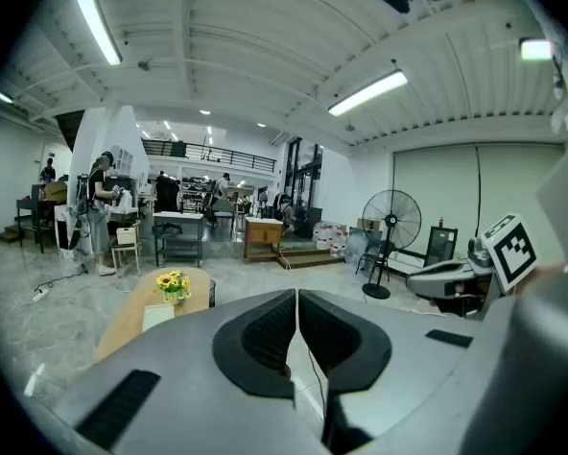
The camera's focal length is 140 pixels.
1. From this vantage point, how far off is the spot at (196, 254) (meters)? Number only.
2.222
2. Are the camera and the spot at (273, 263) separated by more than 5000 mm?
No.
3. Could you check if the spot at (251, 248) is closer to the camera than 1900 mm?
No.
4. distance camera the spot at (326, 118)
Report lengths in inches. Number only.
90.0
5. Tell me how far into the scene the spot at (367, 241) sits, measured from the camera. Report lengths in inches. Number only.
95.6
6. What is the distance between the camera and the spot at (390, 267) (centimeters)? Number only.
252.9
